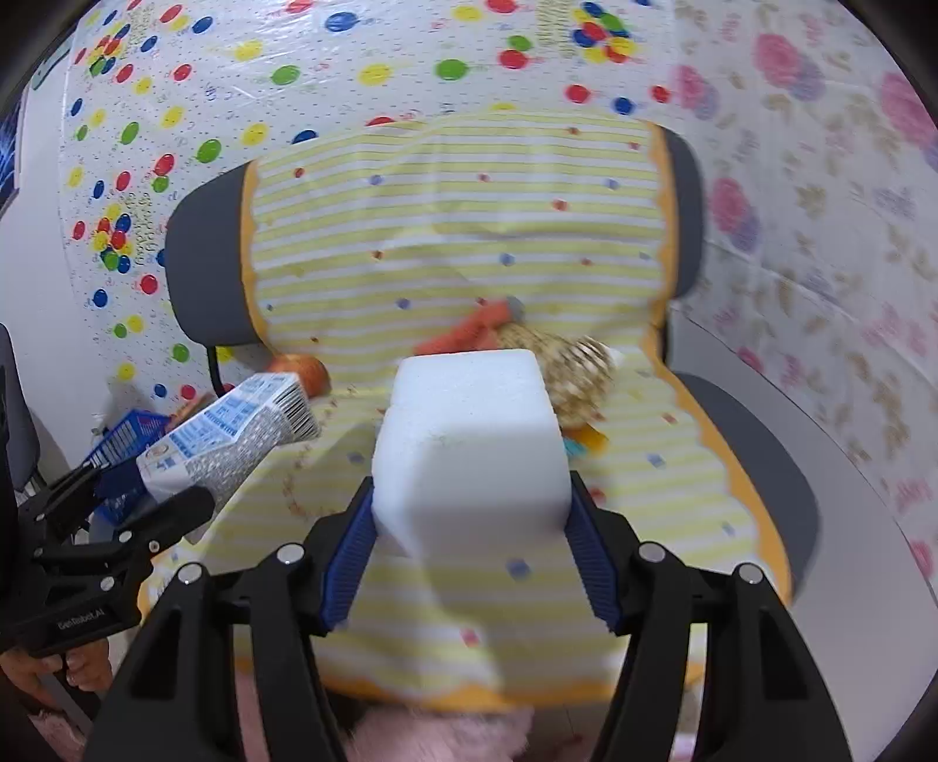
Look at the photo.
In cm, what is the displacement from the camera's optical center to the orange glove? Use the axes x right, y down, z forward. (0.9, -7.6, 42.6)
